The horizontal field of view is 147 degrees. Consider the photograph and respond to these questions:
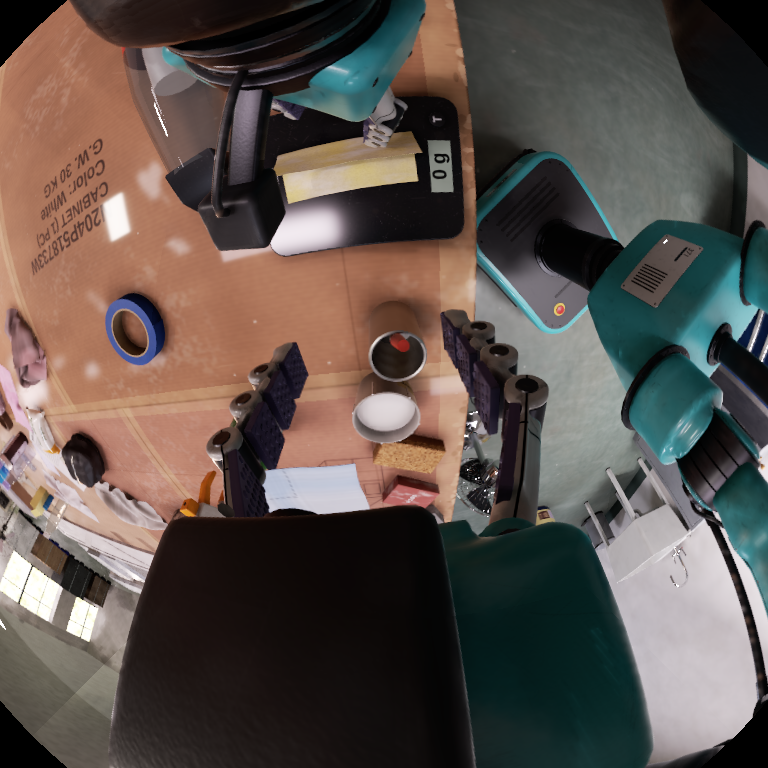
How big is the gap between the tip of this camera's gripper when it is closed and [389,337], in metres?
0.22

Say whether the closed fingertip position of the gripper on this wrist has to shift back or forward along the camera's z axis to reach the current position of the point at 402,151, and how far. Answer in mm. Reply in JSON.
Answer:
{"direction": "forward", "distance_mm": 66}

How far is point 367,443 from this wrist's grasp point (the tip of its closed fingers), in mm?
372

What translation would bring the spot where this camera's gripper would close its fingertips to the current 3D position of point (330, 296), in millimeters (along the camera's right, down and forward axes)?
(-59, -94, 206)

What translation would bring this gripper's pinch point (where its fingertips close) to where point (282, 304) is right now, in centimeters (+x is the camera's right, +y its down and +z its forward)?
(-12.2, -8.7, 20.8)

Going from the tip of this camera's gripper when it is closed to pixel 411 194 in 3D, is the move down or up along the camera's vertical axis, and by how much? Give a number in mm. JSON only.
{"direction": "up", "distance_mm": 187}

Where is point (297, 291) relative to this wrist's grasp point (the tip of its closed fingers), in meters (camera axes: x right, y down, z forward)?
(-0.100, -0.101, 0.199)

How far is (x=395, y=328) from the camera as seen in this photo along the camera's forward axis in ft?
0.96

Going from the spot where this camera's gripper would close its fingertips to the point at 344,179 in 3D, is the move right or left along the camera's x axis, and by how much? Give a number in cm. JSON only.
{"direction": "left", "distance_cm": 3.5}

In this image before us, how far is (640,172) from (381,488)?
1.65m

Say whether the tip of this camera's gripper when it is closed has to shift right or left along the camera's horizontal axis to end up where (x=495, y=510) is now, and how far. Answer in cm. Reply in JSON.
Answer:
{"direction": "right", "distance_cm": 3.4}

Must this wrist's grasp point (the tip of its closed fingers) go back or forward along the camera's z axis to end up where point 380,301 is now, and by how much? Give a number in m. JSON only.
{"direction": "forward", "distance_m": 0.213}

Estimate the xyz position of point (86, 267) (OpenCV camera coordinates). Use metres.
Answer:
(-0.472, -0.185, 0.281)

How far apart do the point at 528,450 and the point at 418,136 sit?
0.32 m

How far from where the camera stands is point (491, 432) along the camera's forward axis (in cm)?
10.3

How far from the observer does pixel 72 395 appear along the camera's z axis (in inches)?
16.37

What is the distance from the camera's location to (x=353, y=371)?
0.42 metres

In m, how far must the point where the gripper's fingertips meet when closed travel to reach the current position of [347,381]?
0.28

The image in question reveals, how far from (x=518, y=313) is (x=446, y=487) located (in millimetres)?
893

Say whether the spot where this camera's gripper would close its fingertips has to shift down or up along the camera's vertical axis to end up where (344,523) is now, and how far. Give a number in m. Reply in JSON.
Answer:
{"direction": "down", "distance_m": 0.026}
